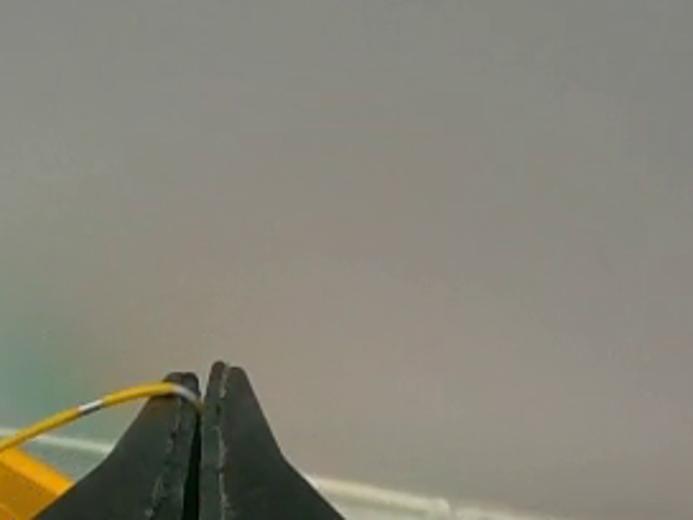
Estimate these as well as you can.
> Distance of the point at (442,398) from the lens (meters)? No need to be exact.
approximately 0.45 meters
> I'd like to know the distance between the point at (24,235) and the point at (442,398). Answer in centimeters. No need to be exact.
approximately 22 centimeters
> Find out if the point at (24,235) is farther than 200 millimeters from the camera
yes
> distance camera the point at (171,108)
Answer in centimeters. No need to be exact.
approximately 37 centimeters
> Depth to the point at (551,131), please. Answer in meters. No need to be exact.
approximately 0.31 meters
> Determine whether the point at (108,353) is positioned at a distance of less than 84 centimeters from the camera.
yes
